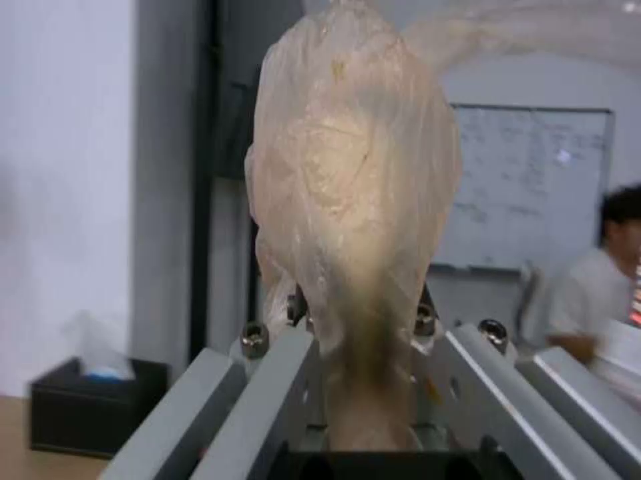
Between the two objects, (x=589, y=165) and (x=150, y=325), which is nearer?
(x=150, y=325)

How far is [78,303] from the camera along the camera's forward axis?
0.674 m

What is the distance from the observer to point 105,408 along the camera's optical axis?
555mm

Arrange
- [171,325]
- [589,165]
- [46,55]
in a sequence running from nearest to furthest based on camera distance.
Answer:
[46,55] → [171,325] → [589,165]

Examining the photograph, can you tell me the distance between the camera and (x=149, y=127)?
72.1 cm

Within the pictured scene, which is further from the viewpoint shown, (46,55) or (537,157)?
(537,157)

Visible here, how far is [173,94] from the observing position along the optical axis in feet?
2.610

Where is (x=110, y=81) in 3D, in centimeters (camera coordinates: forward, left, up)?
(63.2, 41.3, 23.4)

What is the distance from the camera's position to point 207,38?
0.762 meters

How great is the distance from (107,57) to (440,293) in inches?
103.29

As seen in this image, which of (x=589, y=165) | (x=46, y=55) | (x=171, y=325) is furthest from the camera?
(x=589, y=165)

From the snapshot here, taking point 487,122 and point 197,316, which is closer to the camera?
point 197,316

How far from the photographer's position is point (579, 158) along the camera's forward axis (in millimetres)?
2325

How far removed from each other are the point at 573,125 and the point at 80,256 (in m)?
2.913

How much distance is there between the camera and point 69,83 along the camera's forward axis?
636 mm

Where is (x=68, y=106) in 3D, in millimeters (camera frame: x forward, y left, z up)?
(640, 503, 200)

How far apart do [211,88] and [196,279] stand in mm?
341

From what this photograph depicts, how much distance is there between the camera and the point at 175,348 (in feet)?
2.923

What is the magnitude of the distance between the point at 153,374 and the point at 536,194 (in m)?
2.667

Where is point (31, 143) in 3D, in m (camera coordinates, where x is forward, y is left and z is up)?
(0.651, 0.587, 0.148)

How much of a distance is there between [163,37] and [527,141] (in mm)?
2500

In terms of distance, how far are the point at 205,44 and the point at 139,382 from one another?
1.877 feet

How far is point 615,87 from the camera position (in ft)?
7.259
